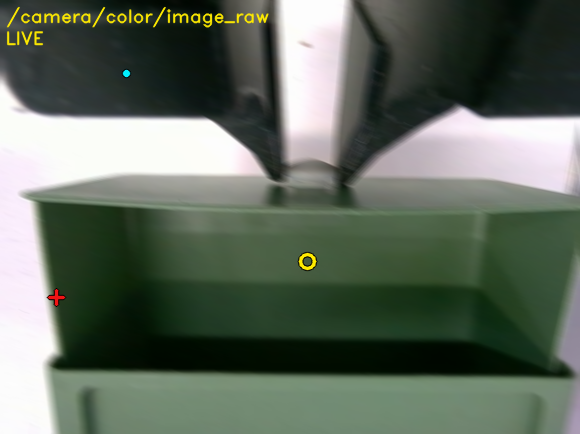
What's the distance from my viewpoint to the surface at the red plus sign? It's 12.8 centimeters away.
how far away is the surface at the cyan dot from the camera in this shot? 3.2 centimeters or so.
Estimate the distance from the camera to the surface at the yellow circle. 18.4 centimeters.
